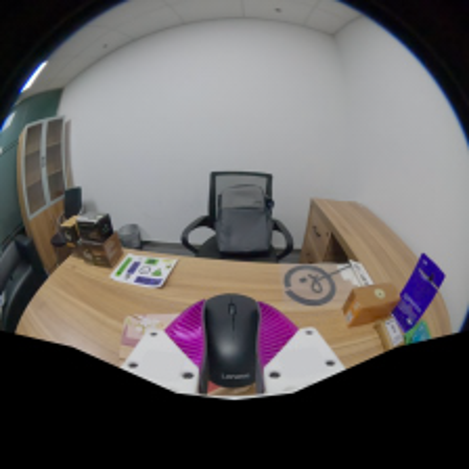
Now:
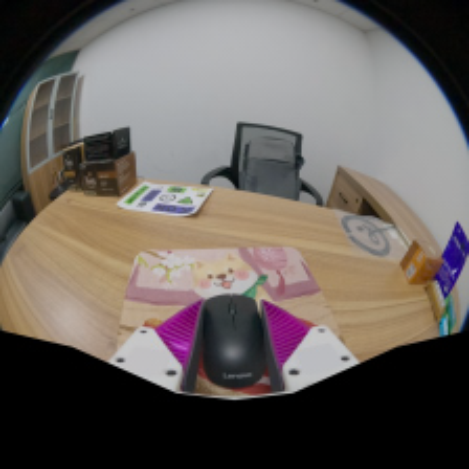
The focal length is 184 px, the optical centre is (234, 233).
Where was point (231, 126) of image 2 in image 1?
[209, 172]
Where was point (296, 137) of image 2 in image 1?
[266, 178]
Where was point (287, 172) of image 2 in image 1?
[258, 217]
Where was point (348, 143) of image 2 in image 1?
[323, 170]
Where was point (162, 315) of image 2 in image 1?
hidden
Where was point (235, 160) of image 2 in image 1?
[212, 208]
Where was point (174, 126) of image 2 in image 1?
[158, 175]
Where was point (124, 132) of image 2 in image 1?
[106, 219]
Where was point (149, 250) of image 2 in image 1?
[133, 314]
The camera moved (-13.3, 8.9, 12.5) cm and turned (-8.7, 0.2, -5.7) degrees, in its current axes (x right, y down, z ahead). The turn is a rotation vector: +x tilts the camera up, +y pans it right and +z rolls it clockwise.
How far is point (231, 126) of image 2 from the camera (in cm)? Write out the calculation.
Same point in image 1: (209, 172)
Lens distortion: too large to triangulate
Depth ≈ 132.1 cm
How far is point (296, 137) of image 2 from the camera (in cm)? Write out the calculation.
Same point in image 1: (266, 178)
Lens distortion: too large to triangulate
Depth ≈ 98.2 cm
